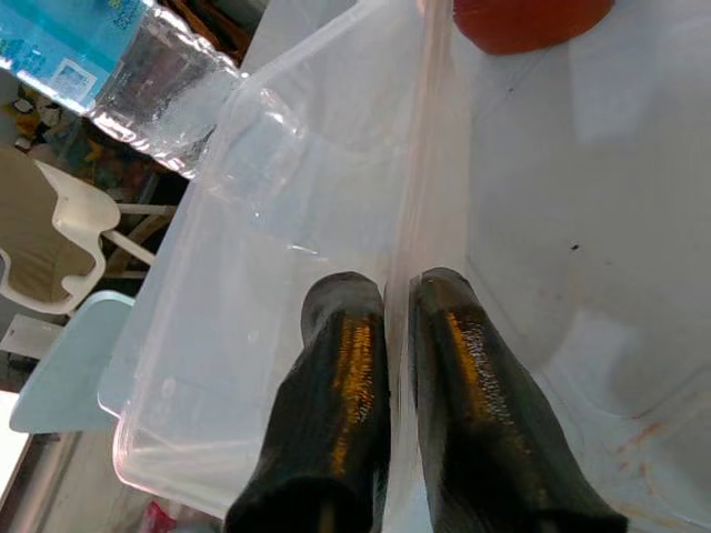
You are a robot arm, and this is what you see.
The real-world distance between the surface at [569, 463] and the surface at [458, 347] is approximately 2.0 centimetres.
The front-to-back separation from the surface at [458, 347] back to the surface at [311, 310] is 2.3 centimetres.
The surface at [569, 463] is at a depth of 5.8 centimetres.
The range from the camera to the surface at [49, 388] is 86.0 centimetres.
The picture puts the surface at [389, 292] at a depth of 9.4 centimetres.
The surface at [418, 280] has a depth from the camera of 8.9 centimetres.
